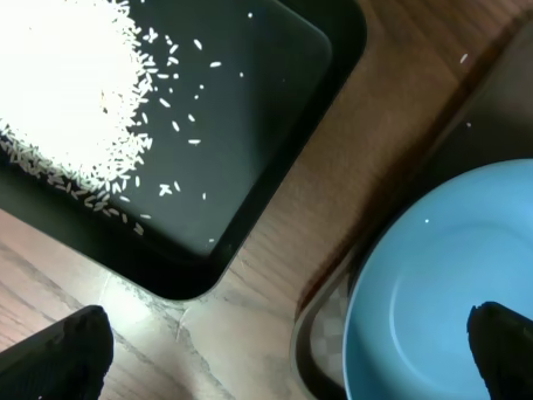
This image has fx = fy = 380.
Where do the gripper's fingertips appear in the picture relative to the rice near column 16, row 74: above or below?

below

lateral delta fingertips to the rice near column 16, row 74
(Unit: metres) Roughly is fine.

left 0.16 m

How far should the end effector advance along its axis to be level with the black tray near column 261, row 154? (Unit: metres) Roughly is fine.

0.15 m

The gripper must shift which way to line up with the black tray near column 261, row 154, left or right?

left

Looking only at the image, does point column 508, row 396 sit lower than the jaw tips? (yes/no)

yes

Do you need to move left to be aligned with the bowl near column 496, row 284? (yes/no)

no

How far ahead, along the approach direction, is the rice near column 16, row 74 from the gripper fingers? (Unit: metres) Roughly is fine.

0.15 m

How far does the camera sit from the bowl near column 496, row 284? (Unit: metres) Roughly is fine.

0.25 m

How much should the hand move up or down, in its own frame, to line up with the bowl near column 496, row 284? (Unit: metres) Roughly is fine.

down 0.10 m

